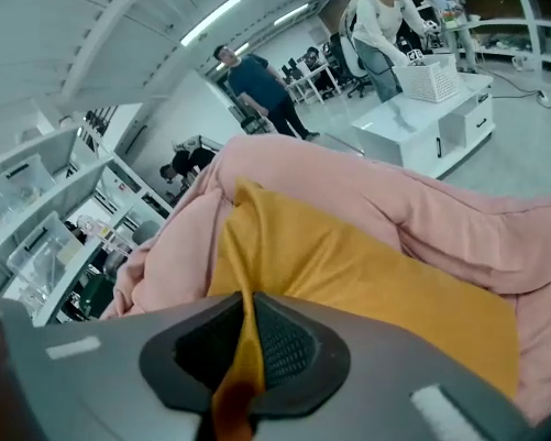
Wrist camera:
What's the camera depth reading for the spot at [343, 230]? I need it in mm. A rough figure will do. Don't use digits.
one hundred forty-four millimetres

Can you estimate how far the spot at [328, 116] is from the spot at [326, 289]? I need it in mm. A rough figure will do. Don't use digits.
three thousand two hundred forty millimetres

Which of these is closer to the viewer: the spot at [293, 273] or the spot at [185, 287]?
the spot at [293, 273]

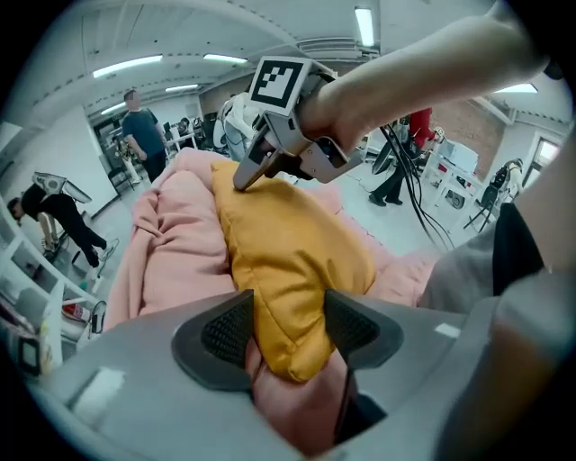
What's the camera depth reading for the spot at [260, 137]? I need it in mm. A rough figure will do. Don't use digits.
one hundred fifty-three millimetres

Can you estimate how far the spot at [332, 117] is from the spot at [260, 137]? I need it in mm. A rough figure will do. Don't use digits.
ninety-two millimetres

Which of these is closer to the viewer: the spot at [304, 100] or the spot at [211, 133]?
the spot at [304, 100]

